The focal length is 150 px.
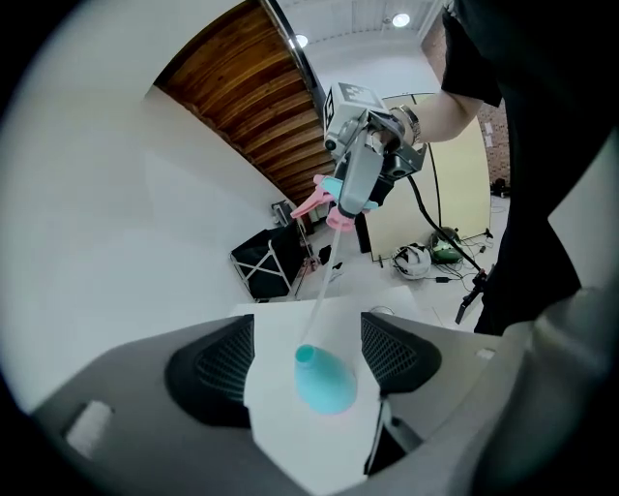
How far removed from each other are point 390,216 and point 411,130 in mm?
1494

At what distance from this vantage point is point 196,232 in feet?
3.405

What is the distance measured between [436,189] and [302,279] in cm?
187.9

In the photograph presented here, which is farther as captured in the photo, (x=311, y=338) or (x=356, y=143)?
(x=311, y=338)

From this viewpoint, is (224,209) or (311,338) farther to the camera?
(224,209)

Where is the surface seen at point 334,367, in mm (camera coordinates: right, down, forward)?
(30, 146, 141)

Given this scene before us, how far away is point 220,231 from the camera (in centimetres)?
127.9

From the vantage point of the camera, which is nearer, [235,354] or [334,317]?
[235,354]

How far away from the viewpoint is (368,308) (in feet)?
1.066

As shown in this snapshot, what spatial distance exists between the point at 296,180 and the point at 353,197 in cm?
275.2

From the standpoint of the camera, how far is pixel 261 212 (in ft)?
6.614

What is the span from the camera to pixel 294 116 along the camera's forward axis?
1.455m

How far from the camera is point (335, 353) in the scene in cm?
24.9

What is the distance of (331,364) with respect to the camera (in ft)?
0.463

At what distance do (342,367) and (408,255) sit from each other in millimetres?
1348

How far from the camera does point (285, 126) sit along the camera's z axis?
1527mm

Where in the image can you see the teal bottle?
(326, 381)

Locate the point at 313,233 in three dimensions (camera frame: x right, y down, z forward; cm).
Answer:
(13.3, -25.0, 365.2)
